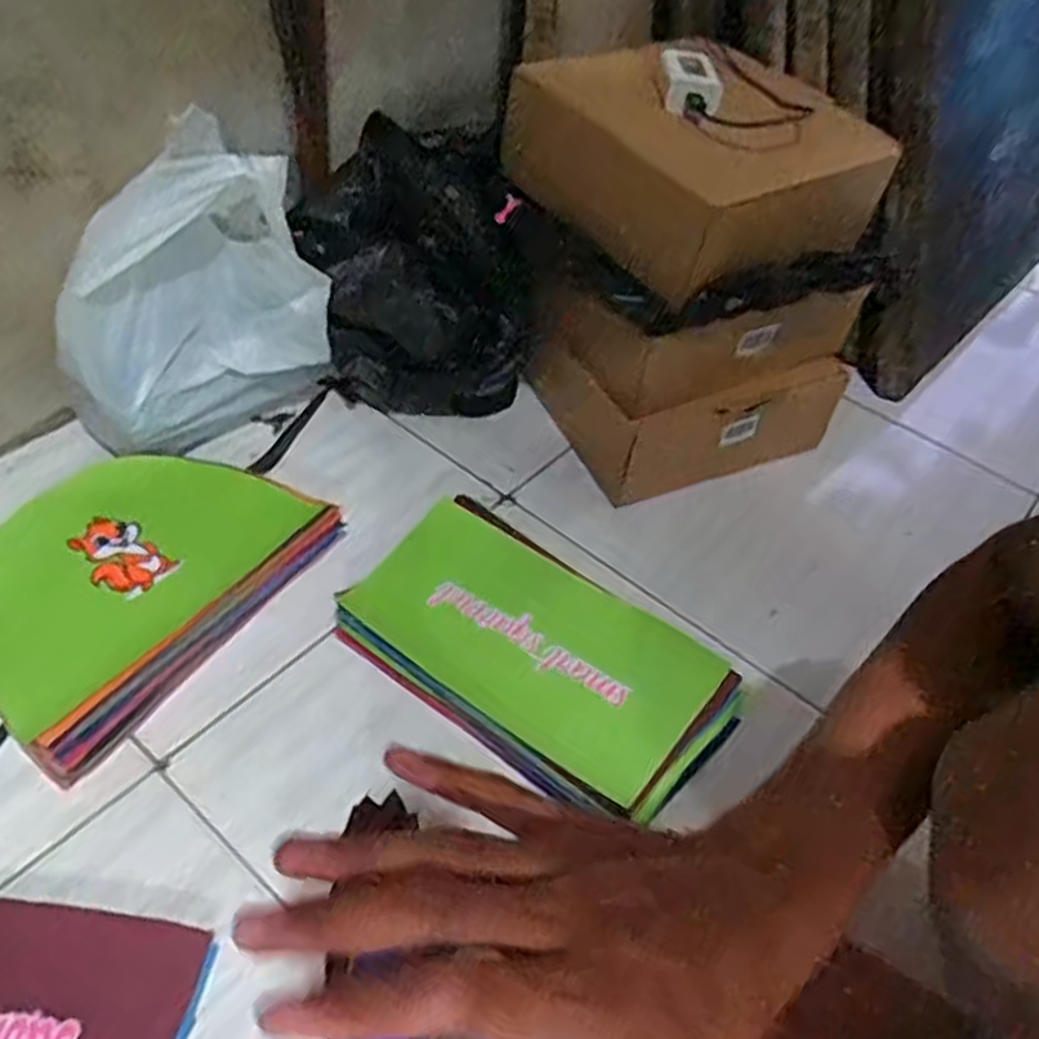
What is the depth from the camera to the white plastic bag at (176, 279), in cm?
84.0
